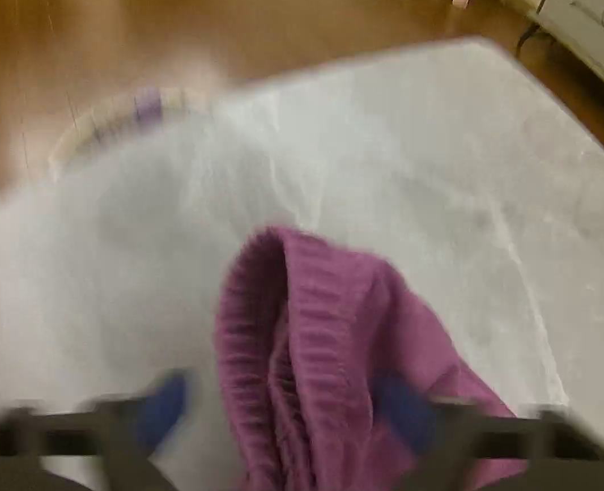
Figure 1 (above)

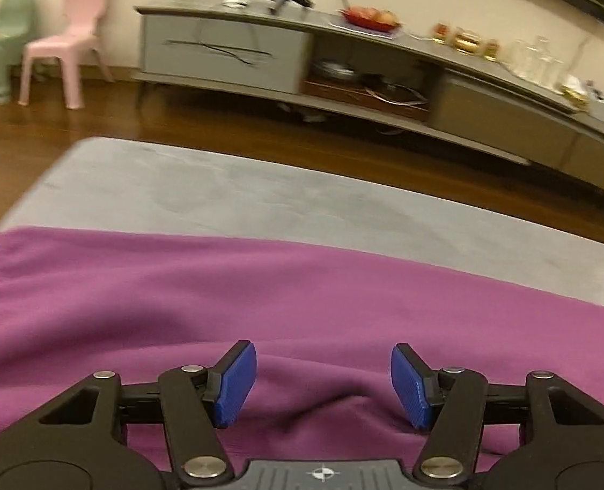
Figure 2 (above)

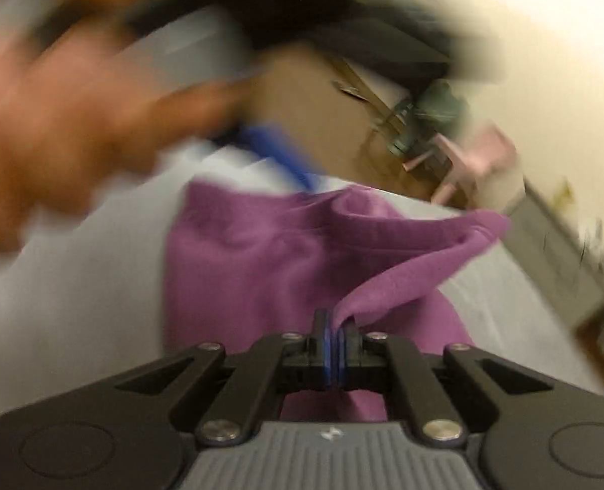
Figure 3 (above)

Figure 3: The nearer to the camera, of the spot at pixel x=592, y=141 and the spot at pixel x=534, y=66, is the spot at pixel x=592, y=141.
